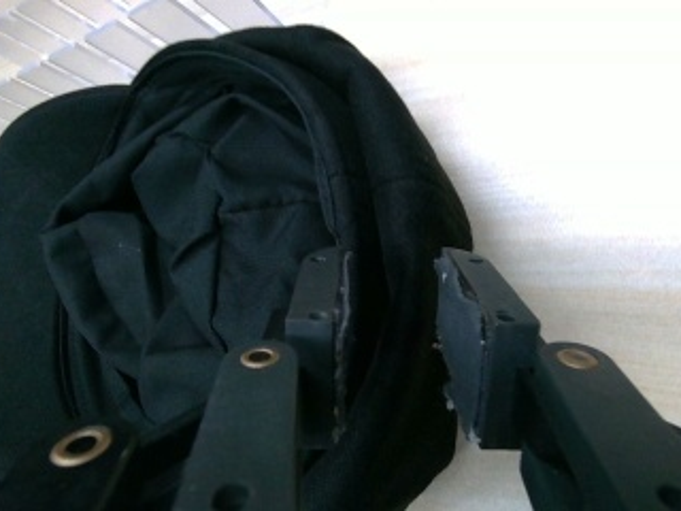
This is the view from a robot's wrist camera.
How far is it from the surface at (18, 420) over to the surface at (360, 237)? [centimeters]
Best guess: 21.4cm.

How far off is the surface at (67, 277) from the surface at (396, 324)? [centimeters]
About 19.5cm apart.

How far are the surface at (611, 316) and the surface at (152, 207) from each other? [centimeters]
Roughly 18.9cm in a straight line.

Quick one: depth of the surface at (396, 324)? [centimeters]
It's roughly 9.9cm from the lens.

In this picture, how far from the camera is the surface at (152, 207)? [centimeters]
Approximately 21.2cm.

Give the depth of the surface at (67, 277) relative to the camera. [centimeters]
Somewhere near 22.9cm.

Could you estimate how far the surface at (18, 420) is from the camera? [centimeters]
I'd estimate 22.6cm.

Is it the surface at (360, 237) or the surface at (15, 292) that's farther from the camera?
the surface at (15, 292)

